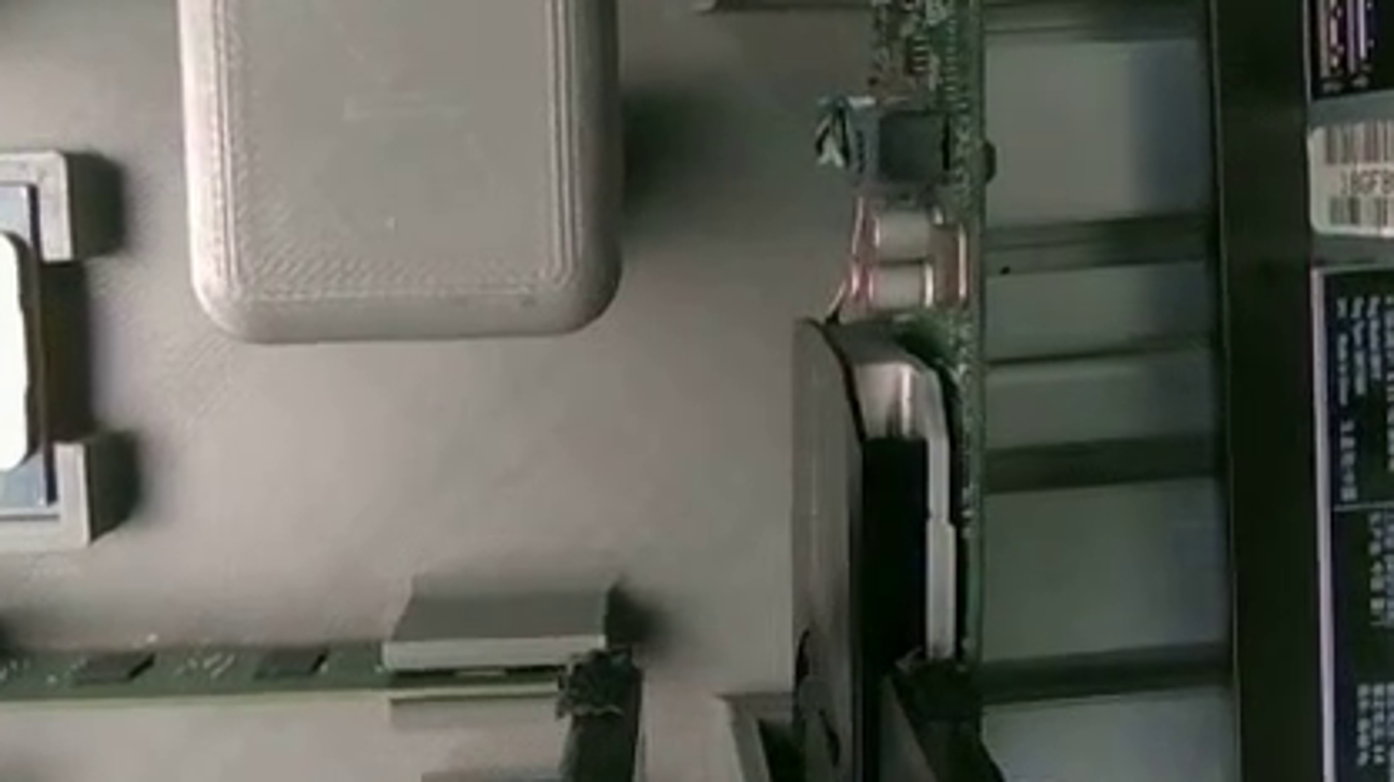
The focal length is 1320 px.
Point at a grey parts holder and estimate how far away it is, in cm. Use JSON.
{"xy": [399, 75], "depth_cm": 8.6}
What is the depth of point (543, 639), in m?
0.209
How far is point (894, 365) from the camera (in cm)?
15.4
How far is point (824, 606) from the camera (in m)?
0.176
